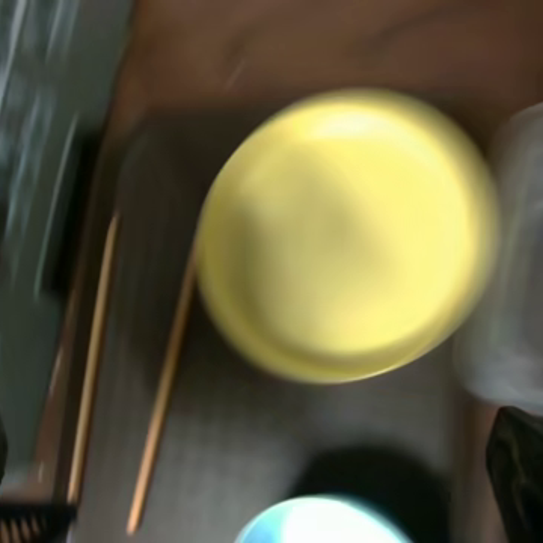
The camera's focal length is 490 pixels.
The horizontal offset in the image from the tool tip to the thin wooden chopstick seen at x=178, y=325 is 0.049 meters to the left.
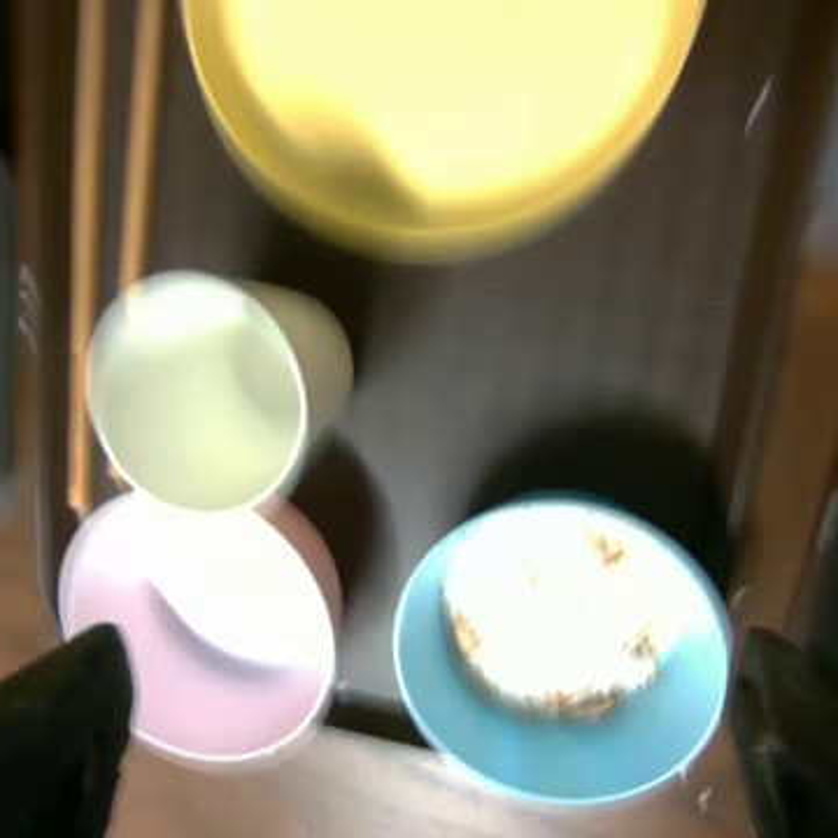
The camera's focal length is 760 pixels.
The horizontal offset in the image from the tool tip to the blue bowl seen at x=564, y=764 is 0.054 meters to the right.
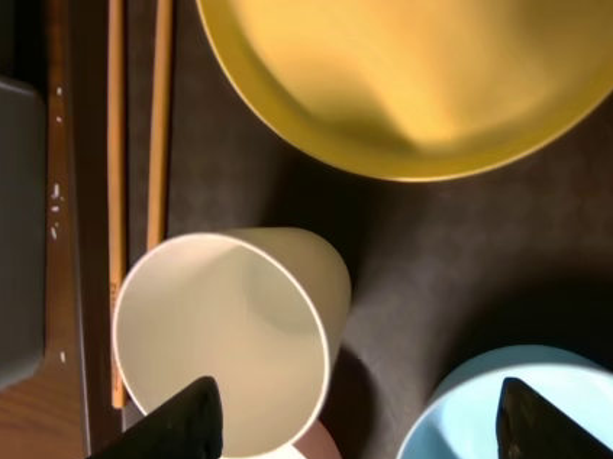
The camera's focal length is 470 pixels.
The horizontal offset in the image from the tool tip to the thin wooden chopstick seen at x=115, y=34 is 0.116 meters to the left.
